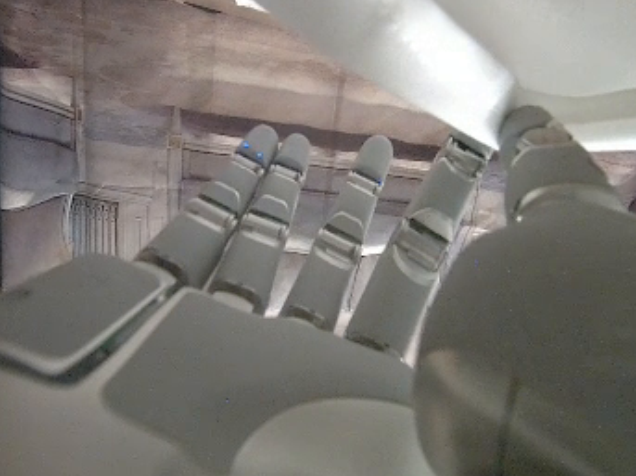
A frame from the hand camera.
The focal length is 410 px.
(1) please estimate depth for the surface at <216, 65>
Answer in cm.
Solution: 74.8 cm
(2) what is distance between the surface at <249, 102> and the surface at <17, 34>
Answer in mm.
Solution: 389 mm
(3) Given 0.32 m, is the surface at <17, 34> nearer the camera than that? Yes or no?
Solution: no
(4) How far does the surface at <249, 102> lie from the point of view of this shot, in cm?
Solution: 77.2 cm
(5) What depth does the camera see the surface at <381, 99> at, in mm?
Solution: 802 mm
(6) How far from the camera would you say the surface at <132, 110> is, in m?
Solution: 0.765 m
